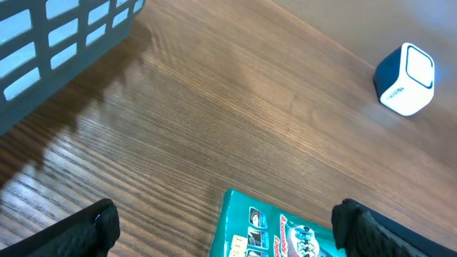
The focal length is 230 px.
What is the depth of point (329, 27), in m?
0.543
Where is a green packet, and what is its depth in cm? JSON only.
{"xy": [278, 232], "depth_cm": 20.3}
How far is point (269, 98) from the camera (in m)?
0.329
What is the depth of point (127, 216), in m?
0.178
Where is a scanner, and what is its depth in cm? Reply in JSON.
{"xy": [406, 80], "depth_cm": 43.7}
